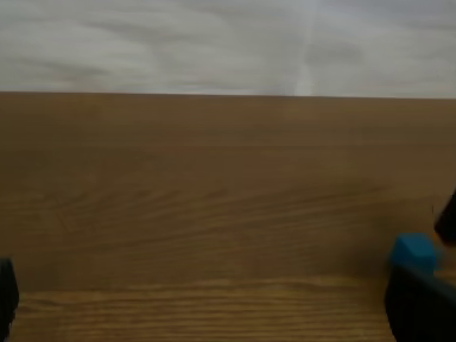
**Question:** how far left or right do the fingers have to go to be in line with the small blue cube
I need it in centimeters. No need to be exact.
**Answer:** 17 cm right

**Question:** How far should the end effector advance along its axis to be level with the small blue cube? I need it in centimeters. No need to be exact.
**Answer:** 18 cm

